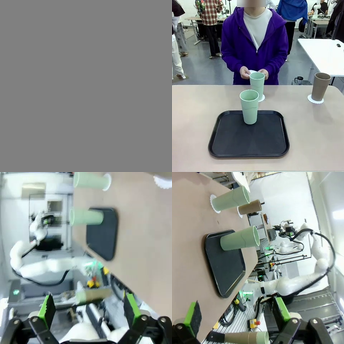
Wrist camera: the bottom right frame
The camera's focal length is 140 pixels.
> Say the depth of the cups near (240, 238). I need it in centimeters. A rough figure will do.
about 55 cm
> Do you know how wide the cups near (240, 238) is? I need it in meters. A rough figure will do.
about 0.07 m
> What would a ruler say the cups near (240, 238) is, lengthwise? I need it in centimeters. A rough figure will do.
about 17 cm
